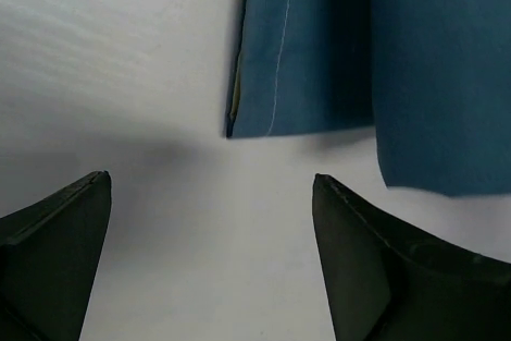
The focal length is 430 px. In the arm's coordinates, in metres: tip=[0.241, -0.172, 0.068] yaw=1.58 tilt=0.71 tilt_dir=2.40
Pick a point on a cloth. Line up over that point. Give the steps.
Cloth: at (446, 32)
Where the gripper would land: (152, 132)
Offset right in the image ≈ 0.088 m
Offset up in the image ≈ 0.047 m
Image right, in the arm's axes = (cos(yaw), sin(yaw)) = (cos(1.58), sin(1.58)) = (-0.009, 1.000)
Image up, in the arm's axes = (-sin(yaw), cos(yaw)) = (-1.000, -0.009)
Move = offset right × image right + offset up × image up = 0.088 × (-0.009, 1.000) + 0.047 × (-1.000, -0.009) = (-0.048, 0.088) m
Goal = tip + move = (0.241, -0.172) + (-0.048, 0.088) = (0.193, -0.084) m
Distance to move = √((-0.048)² + 0.088²) = 0.100 m
Lined up already (within 0.02 m)? 0.100 ≥ 0.02, so no
